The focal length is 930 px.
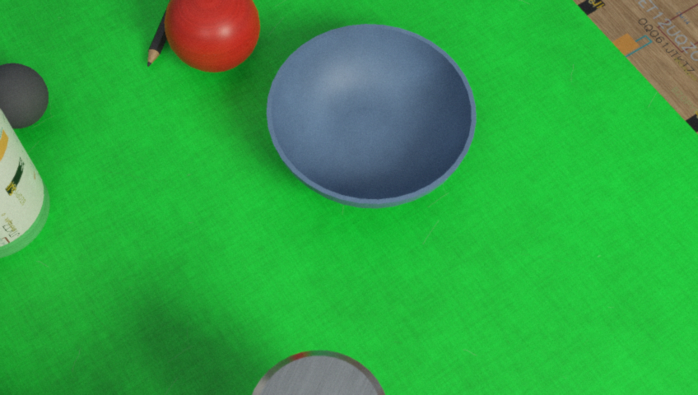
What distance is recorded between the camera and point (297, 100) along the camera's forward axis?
0.616 m

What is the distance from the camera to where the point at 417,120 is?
0.627 m

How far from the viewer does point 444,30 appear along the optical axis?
667mm

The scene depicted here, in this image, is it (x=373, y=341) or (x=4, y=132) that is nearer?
(x=4, y=132)

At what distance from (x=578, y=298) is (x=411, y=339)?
10.8 cm

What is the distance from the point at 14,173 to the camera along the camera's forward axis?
1.746 feet

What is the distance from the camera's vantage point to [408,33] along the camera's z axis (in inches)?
24.10

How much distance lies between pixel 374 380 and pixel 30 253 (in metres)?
0.266

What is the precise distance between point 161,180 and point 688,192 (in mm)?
346

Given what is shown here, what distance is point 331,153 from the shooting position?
61.5 cm

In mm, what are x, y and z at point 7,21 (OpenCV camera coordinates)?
(-242, -125, 661)

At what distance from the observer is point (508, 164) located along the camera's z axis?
61.9cm

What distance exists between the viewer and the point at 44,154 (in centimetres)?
61.5

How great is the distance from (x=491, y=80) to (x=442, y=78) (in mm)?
51

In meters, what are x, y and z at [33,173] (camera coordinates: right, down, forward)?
(-0.192, -0.015, 0.565)

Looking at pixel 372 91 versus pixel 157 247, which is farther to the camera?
pixel 372 91

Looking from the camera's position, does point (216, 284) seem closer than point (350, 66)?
Yes
